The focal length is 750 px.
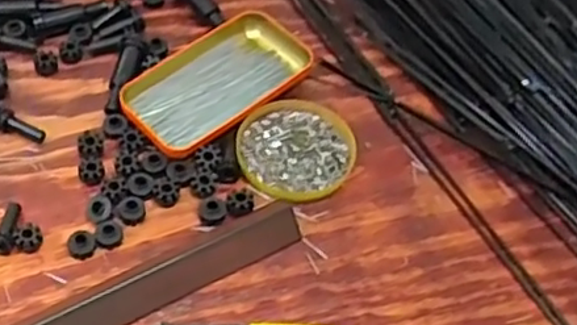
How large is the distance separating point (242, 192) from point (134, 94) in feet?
0.38

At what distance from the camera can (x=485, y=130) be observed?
599 mm

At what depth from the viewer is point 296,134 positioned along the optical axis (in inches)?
22.77

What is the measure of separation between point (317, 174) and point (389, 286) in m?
0.10

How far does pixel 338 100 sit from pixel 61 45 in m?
0.23

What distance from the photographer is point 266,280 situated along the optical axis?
0.50 meters

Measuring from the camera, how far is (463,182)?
1.899ft

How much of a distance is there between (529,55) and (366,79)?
119mm

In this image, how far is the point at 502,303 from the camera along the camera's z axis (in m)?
0.52

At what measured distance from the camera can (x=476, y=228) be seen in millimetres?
556

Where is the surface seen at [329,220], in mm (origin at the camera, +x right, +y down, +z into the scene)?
(27, 41, 540)

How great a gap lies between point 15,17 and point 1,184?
0.16m

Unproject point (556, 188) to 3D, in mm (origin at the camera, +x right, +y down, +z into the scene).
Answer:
(183, 21, 580)

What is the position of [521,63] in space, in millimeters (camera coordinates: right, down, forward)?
(168, -72, 620)

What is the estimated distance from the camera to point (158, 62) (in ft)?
1.95

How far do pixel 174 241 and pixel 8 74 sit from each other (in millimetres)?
206

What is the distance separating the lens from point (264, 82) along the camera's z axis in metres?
0.61

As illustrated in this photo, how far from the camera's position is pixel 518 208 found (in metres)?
0.57
